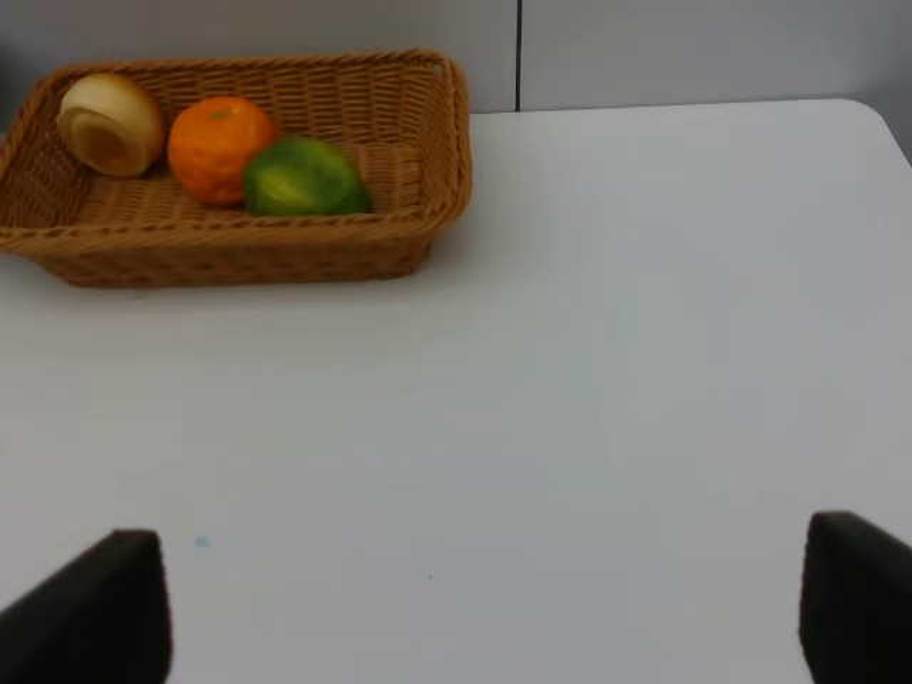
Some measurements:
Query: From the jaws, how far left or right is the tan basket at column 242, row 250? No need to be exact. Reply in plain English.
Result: Lining my fingers up with the tan basket takes a sideways move of 13 centimetres left.
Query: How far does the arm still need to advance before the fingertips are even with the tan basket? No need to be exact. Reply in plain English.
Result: The approach depth from the fingertips to the tan basket is about 39 centimetres.
